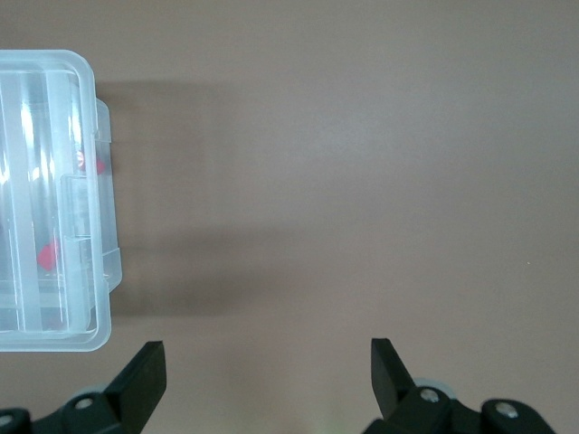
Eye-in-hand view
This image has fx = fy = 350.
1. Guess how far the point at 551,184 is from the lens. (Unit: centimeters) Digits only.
61.5
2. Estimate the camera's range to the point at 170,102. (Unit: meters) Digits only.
0.610
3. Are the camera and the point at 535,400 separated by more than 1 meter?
no
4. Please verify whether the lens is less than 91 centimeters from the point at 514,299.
yes
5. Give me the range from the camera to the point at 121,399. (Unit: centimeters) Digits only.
11.5
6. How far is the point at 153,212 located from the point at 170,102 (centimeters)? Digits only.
19.7
